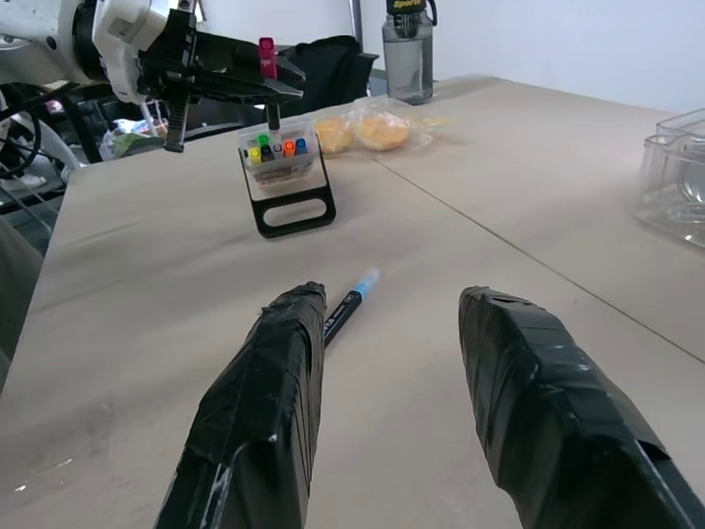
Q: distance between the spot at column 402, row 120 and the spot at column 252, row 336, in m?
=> A string stretched from the spot at column 402, row 120 to the spot at column 252, row 336 would measure 0.514 m.
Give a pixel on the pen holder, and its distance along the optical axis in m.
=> column 289, row 177, 0.402 m
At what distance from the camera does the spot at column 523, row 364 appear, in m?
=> The z-distance from the camera to the spot at column 523, row 364 is 0.064 m.
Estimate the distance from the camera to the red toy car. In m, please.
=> I can't answer that: there isn't a red toy car in the photo.
